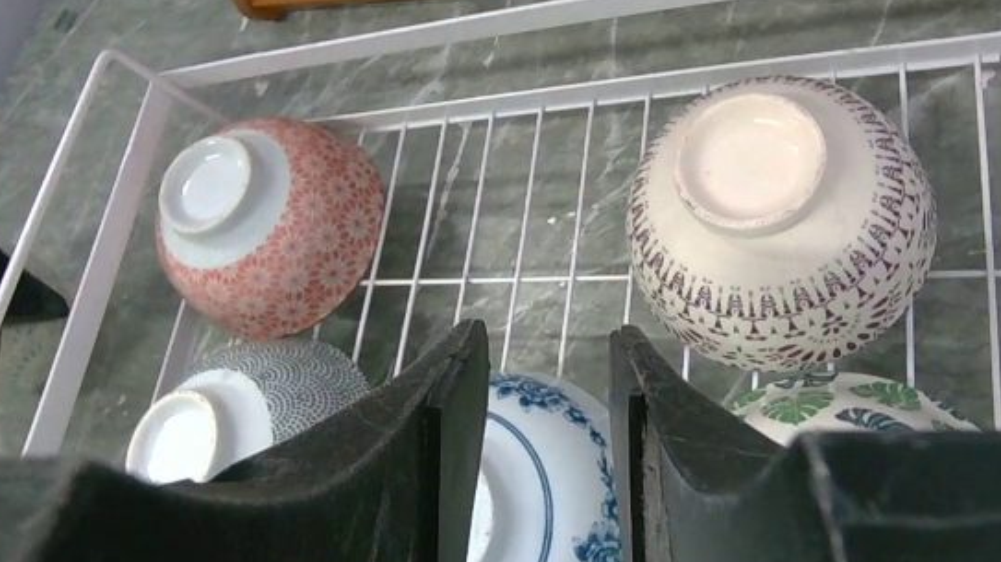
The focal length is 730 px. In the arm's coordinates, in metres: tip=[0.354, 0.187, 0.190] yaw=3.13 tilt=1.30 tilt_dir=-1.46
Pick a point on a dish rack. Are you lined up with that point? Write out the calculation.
Dish rack: pixel (588, 290)
Going straight down, the gripper lands at: (735, 441)
Gap right in the image ≈ -0.065 m
Gap up in the image ≈ 0.075 m
Image right, in the arm's axes = (cos(yaw), sin(yaw)) = (cos(3.13), sin(3.13)) = (-1.000, 0.012)
Image up, in the arm's axes = (-sin(yaw), cos(yaw)) = (-0.012, -1.000)
Move = gap right * image right + gap up * image up = -0.065 * (-1.000, 0.012) + 0.075 * (-0.012, -1.000) = (0.064, -0.076) m
New position = tip + move = (0.354, 0.187) + (0.064, -0.076) = (0.418, 0.111) m
Length of the move = sqrt(0.064^2 + (-0.076)^2) = 0.099 m
Lined up (within 0.02 m)? 0.099 >= 0.02, so no
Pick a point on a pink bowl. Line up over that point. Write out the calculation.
Pink bowl: pixel (270, 207)
Going straight down, the gripper lands at: (735, 441)
Gap right in the image ≈ -0.179 m
Gap up in the image ≈ 0.098 m
Image right, in the arm's axes = (cos(yaw), sin(yaw)) = (cos(3.13), sin(3.13)) = (-1.000, 0.012)
Image up, in the arm's axes = (-sin(yaw), cos(yaw)) = (-0.012, -1.000)
Move = gap right * image right + gap up * image up = -0.179 * (-1.000, 0.012) + 0.098 * (-0.012, -1.000) = (0.178, -0.100) m
New position = tip + move = (0.354, 0.187) + (0.178, -0.100) = (0.532, 0.087) m
Length of the move = sqrt(0.178^2 + (-0.100)^2) = 0.204 m
Lined up to begin with (within 0.02 m)? 0.204 >= 0.02, so no
